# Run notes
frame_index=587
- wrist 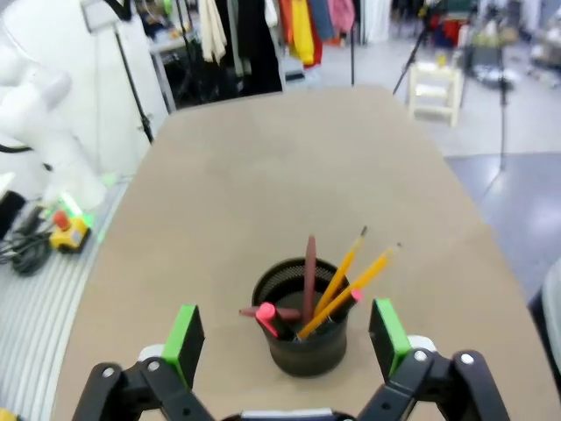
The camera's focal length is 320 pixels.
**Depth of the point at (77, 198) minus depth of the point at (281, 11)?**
-0.76 m

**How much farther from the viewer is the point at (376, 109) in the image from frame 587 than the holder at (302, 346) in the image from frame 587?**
0.45 m

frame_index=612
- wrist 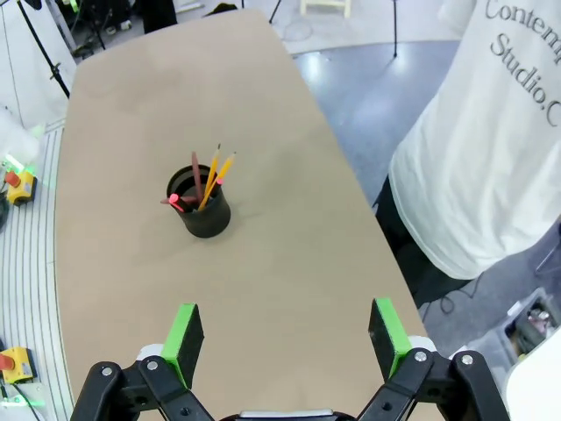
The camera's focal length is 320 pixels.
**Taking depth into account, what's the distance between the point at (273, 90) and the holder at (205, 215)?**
0.36 m

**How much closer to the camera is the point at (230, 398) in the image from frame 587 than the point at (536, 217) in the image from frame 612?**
0.10 m

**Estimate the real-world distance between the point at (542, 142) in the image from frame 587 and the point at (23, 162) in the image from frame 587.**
3.69 m

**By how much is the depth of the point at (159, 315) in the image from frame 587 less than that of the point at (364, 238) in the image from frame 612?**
0.15 m

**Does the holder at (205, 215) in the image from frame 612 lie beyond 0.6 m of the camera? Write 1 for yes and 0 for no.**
0

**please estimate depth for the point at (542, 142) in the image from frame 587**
2.02 m

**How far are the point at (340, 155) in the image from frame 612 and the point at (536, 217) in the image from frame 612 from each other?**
0.37 m

